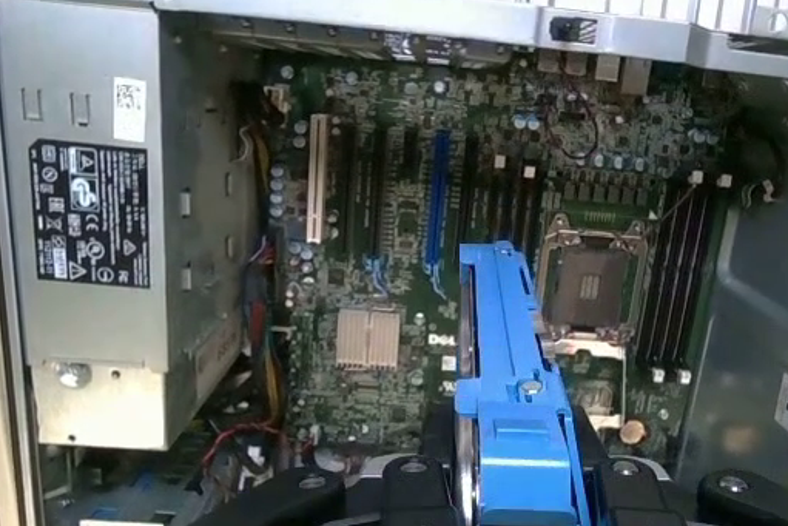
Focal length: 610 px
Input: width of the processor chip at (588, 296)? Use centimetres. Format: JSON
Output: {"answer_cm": 5.1}
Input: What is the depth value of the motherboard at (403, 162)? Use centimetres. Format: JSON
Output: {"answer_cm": 41.1}
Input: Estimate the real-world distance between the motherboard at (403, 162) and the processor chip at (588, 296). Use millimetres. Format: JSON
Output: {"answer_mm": 165}
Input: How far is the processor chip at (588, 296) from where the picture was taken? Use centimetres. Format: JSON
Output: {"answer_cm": 44.5}
